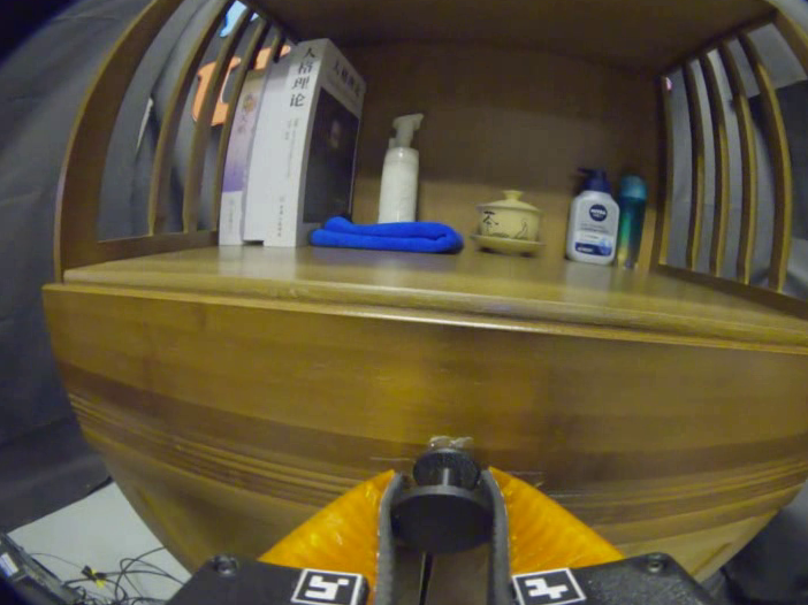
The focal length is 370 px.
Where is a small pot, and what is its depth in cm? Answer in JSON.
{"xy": [507, 217], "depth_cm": 38.3}
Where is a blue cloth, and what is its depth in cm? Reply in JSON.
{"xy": [429, 238], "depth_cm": 32.8}
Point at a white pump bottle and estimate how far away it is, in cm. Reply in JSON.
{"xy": [398, 169], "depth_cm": 39.7}
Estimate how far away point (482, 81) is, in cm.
39.1
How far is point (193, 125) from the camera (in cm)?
23.9
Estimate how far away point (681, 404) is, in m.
0.143
